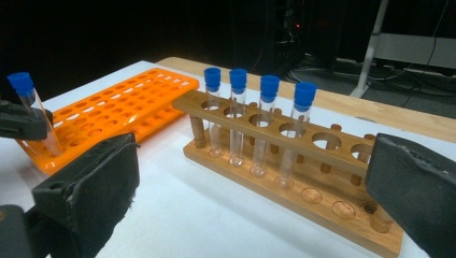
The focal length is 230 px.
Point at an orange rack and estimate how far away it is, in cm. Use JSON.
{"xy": [128, 109], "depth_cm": 33.2}
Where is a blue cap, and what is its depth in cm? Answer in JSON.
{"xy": [238, 73], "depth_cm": 21.0}
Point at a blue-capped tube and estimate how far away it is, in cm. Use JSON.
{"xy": [305, 88], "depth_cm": 17.8}
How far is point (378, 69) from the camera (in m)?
1.84
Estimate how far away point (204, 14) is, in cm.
149.2
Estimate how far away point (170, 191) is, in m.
0.27
